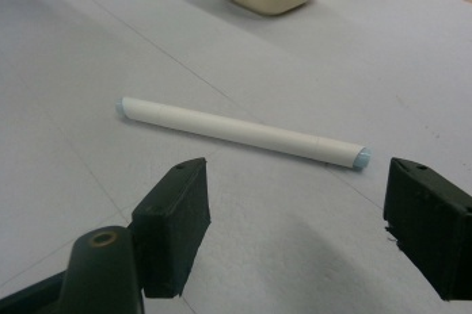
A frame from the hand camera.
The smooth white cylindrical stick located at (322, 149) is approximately 12 mm in width.
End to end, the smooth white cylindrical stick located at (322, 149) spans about 145 mm.
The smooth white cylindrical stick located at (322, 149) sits 156 mm from the camera.
